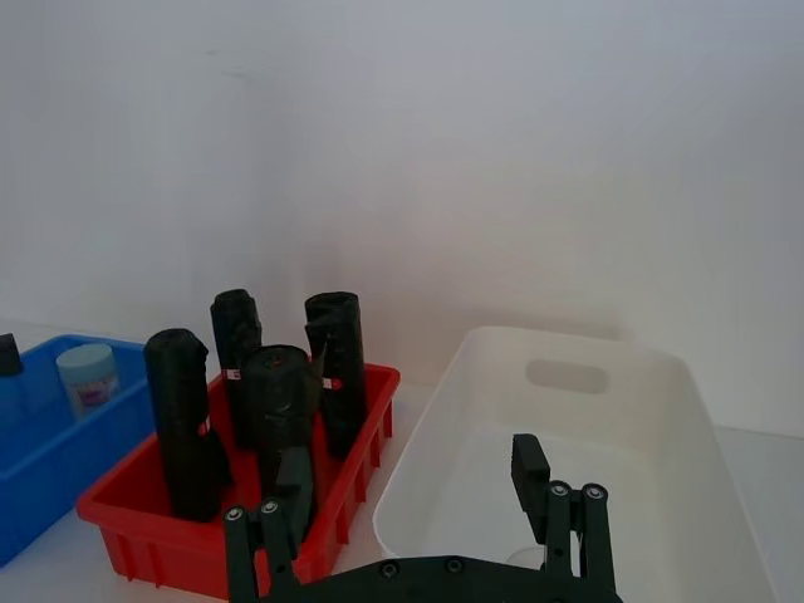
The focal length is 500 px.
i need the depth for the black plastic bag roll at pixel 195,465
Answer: 382 millimetres
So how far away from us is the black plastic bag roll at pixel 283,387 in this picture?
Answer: 320 millimetres
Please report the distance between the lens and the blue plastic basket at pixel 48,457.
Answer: 390 millimetres
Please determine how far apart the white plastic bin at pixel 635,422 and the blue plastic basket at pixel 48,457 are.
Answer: 508 millimetres
